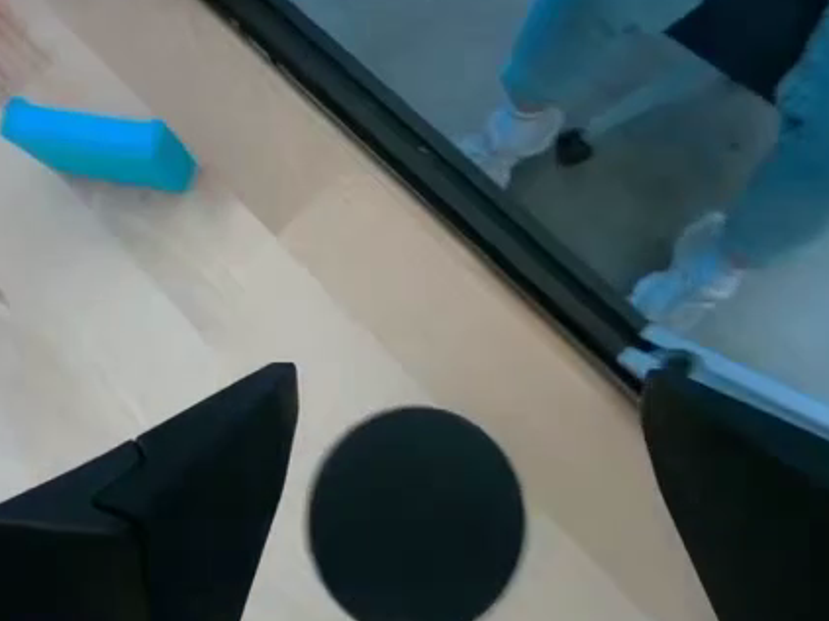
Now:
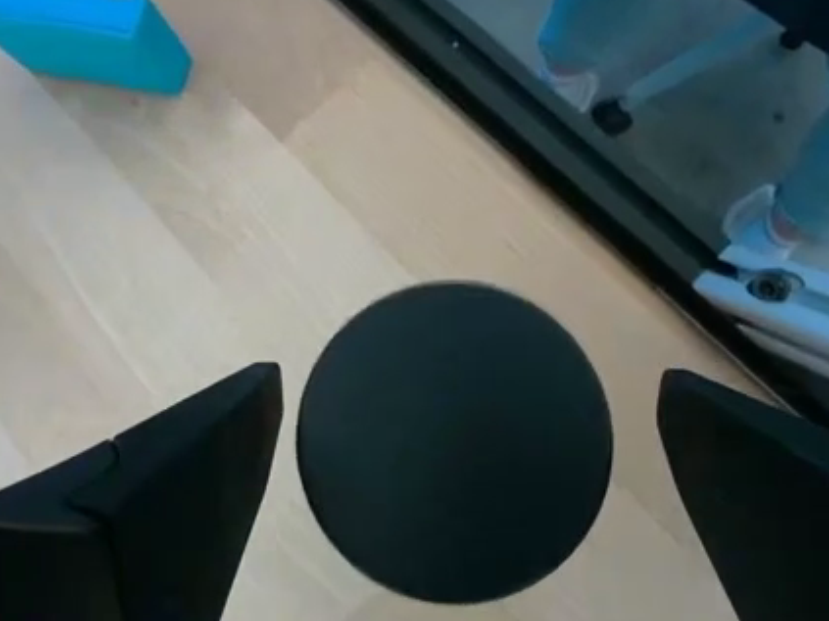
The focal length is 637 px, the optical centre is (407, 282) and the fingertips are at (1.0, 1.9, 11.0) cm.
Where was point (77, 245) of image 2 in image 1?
[99, 326]
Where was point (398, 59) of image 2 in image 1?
[374, 159]
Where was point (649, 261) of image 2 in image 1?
[584, 336]
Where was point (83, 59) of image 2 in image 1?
[104, 168]
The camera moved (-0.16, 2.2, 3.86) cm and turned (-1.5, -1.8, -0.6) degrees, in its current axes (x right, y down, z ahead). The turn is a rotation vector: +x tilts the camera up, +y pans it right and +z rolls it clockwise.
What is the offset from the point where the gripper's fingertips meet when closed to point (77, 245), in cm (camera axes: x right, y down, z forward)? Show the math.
In image 1: (99, 326)
Lens distortion: small
Corrected for the turn = (99, 326) rotated by (1.5, 1.8, 0.6) degrees = (123, 306)
Parallax in y = 306 - 245 = 61 px
Pixels from centre = 306 - 282 = 24 px
Depth = (focal length · move down - pixels from centre · move ahead) / parallax = (637 · 2.2 - 24 · 3.86) / 61 = (1401.4 - 92.64) / 61 = 1308.76 / 61 = 21.5 cm
Right of the camera = (x - centre x) · depth / focal length = (77 - 407) · 21.5 / 637 = -11.1 cm
Down from the camera = (y - centre y) · depth / focal length = (245 - 282) · 21.5 / 637 = -1.2 cm
Offset = (right, down, depth) - fingertips = (-11.1, -1.2, 21.5) - (1.0, 1.9, 11.0) = (-12.1, -3.1, 10.5) cm
Would the fingertips close on that exact spot? no
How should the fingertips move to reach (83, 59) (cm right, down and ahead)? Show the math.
In image 1: (104, 168)
Lens distortion: small
Corrected for the turn = (104, 168) rotated by (1.5, 1.8, 0.6) degrees = (128, 149)
Parallax in y = 149 - 59 = 90 px
Pixels from centre = 149 - 282 = -133 px
Depth = (focal length · move down - pixels from centre · move ahead) / parallax = (637 · 2.2 - (-133) · 3.86) / 90 = (1401.4 - (-513.38)) / 90 = 1914.78 / 90 = 21.3 cm
Right of the camera = (x - centre x) · depth / focal length = (83 - 407) · 21.3 / 637 = -10.8 cm
Down from the camera = (y - centre y) · depth / focal length = (59 - 282) · 21.3 / 637 = -7.5 cm
Offset = (right, down, depth) - fingertips = (-10.8, -7.5, 21.3) - (1.0, 1.9, 11.0) = (-11.8, -9.4, 10.3) cm
Would the fingertips close on that exact spot? no
